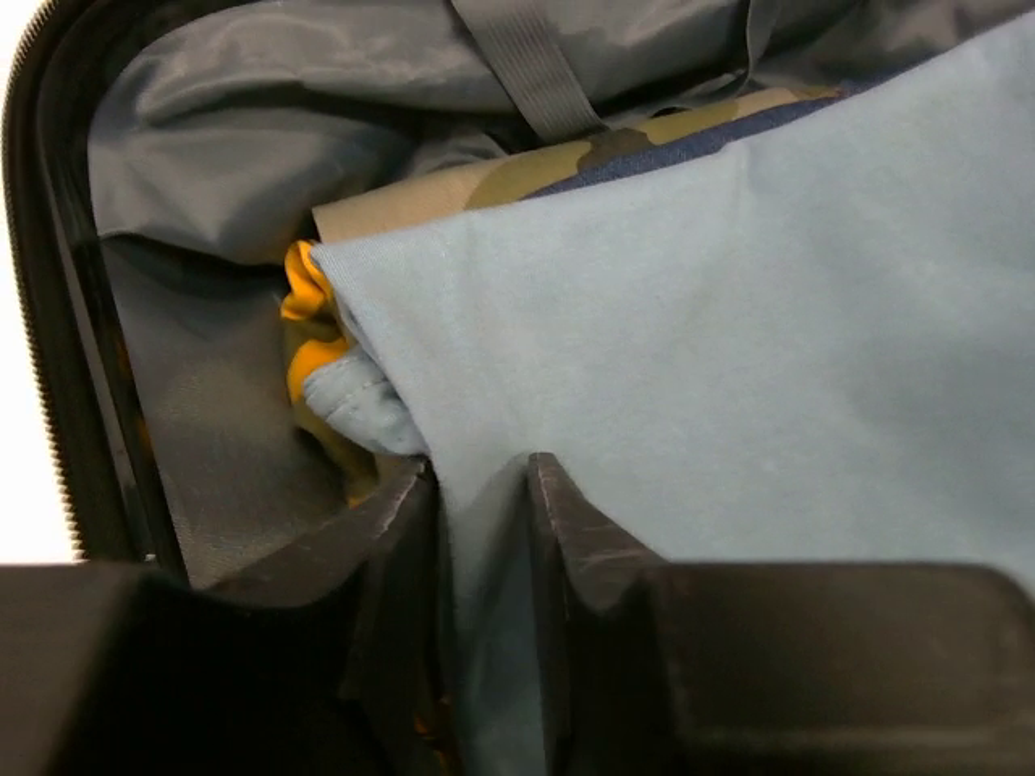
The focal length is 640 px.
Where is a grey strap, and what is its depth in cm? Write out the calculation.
Location: (526, 65)
Endpoints: (499, 80), (557, 45)
Span in pixels = sqrt((557 - 499)**2 + (80 - 45)**2) = 68 px
Actual span ~ 2.4 cm
Depth = focal length * actual span / span in pixels = 640 * 2.4 / 68 = 22.6 cm
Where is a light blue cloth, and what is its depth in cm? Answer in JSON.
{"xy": [730, 322], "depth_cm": 17.9}
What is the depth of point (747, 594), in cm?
3.4
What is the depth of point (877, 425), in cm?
17.7
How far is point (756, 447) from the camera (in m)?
0.170
